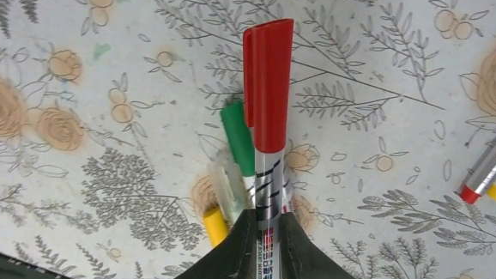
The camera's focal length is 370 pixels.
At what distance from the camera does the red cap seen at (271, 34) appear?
Its depth is about 102 millimeters.
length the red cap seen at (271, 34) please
It measures roughly 40 millimeters.
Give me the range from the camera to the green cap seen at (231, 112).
195 millimeters, roughly.
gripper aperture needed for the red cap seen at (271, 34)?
roughly 10 millimeters
